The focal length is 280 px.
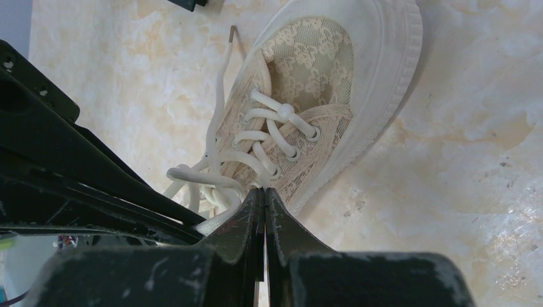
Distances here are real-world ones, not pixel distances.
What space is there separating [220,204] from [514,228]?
16.1cm

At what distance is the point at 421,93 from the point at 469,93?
24 mm

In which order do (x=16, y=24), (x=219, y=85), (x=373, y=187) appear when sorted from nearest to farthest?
(x=373, y=187) → (x=219, y=85) → (x=16, y=24)

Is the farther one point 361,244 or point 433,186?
point 361,244

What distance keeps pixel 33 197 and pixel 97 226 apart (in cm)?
1.9

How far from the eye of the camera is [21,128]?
0.243ft

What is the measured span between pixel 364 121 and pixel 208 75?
16.8cm

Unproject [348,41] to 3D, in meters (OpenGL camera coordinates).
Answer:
(0.038, 0.057, -0.138)

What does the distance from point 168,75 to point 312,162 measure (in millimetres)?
213

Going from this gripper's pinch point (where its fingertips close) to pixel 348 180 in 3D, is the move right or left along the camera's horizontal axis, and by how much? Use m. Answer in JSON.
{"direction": "right", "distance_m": 0.058}

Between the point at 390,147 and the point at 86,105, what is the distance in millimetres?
425

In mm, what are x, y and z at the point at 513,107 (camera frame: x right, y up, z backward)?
(127, 25, -143)

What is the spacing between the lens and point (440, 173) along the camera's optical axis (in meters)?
0.164

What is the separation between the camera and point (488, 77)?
148mm

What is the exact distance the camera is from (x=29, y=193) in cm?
7.5

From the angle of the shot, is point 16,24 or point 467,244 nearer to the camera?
point 467,244

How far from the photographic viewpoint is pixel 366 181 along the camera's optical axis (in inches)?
7.46

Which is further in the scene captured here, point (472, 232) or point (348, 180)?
point (348, 180)

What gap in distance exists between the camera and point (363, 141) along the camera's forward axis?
0.536 feet

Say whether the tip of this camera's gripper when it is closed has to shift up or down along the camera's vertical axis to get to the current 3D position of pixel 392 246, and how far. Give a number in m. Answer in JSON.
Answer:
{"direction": "down", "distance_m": 0.041}

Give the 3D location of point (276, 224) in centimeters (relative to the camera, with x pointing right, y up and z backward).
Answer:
(0.2, -2.3, -9.3)

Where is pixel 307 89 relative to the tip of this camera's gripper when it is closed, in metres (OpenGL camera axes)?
(0.026, 0.061, -0.021)

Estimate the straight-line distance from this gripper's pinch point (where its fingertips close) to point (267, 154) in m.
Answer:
0.027

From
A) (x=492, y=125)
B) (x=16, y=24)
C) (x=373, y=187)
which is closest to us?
(x=492, y=125)

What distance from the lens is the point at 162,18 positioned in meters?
0.292

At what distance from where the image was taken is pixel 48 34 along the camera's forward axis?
455mm

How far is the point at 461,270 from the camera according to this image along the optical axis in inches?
6.42
